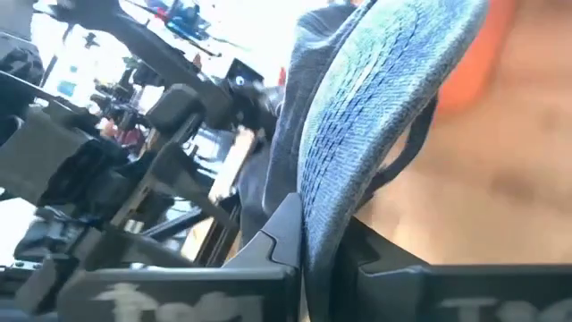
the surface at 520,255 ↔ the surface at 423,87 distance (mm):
251
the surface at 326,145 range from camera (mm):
86
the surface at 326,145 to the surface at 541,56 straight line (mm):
317
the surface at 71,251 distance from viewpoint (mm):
205
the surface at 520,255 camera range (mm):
234
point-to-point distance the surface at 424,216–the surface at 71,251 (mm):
317
